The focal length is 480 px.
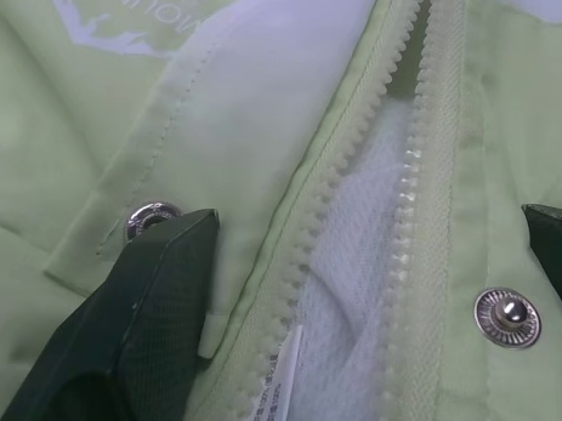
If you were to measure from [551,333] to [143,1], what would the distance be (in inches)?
4.53

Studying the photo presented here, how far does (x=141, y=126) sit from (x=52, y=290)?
3.6cm

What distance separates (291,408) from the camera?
0.262ft

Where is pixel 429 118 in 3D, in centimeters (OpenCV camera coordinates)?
(3.0, -1.9, 9.4)

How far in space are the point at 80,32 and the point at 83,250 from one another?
55 mm

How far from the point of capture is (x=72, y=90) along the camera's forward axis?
107 mm

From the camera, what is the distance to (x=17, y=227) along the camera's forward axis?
0.095m

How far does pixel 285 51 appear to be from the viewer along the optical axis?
0.107 metres

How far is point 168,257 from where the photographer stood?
0.075m

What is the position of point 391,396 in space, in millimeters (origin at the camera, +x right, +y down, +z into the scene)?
(16, 27, 70)

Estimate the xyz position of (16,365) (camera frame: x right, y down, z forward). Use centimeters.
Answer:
(-4.2, 2.5, 8.0)

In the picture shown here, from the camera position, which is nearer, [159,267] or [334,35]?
[159,267]

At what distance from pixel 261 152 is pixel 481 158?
0.044m

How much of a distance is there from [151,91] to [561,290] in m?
0.091

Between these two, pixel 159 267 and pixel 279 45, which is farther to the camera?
pixel 279 45

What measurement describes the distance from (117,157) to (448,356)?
2.82 inches

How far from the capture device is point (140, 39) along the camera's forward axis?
0.114 m

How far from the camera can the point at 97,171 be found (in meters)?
0.102

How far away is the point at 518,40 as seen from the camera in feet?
0.363

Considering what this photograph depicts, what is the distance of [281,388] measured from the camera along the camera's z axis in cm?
8.1
